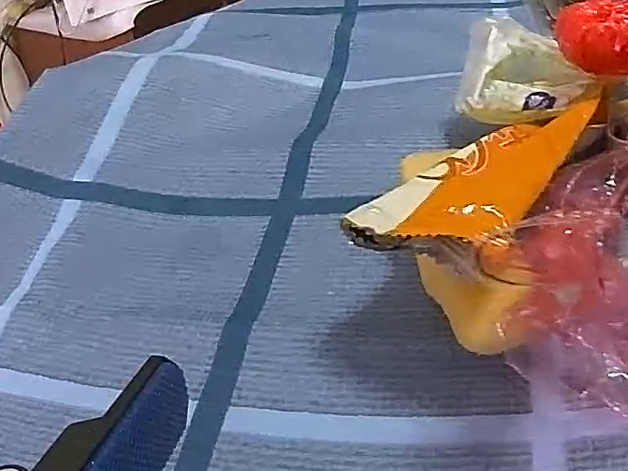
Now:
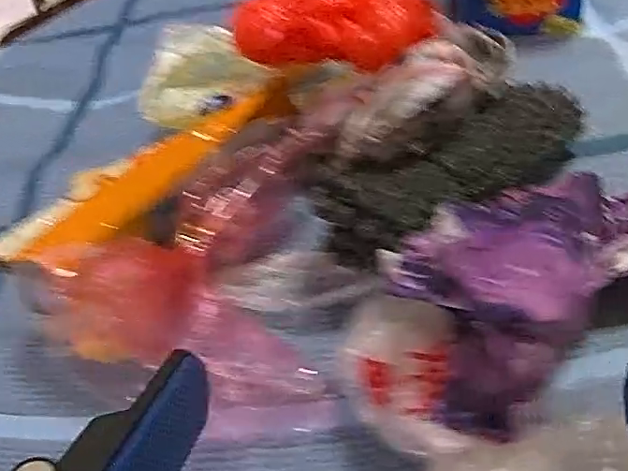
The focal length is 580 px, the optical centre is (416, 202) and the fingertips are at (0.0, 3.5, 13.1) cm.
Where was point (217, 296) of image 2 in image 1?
[624, 289]
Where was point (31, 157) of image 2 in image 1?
[286, 129]
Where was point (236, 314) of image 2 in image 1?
out of view
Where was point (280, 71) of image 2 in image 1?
[598, 79]
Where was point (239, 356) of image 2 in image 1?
out of view
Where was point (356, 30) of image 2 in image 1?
out of view
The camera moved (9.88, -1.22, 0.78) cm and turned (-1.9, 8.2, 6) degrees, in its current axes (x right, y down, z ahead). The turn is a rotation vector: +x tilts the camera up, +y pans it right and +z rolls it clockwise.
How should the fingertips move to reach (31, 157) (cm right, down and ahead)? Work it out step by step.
Match in image 1: (286, 129)
Lens distortion: too large to triangulate
Depth ≈ 26.4 cm
Right of the camera ≈ -21.0 cm
Down from the camera ≈ -2.4 cm
Offset = (right, down, depth) - fingertips = (-21.0, -2.4, 26.4) - (0.0, 3.5, 13.1) = (-21.0, -5.9, 13.3) cm
Between the fingers? no
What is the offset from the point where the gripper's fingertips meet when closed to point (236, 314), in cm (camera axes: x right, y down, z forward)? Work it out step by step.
Match in image 1: out of view, so can't triangulate
Depth ≈ 16.2 cm
Right of the camera ≈ -5.3 cm
Down from the camera ≈ 3.3 cm
Offset = (right, down, depth) - fingertips = (-5.3, 3.3, 16.2) - (0.0, 3.5, 13.1) = (-5.3, -0.2, 3.1) cm
Between the fingers? no
